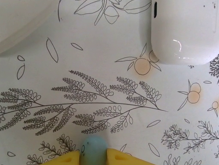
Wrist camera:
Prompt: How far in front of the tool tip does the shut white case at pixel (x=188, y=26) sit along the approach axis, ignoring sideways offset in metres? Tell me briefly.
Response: Still 0.027 metres.

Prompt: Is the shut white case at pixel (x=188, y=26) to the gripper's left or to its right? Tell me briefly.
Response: right

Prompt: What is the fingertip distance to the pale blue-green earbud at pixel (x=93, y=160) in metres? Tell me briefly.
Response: About 0.003 metres straight-line.

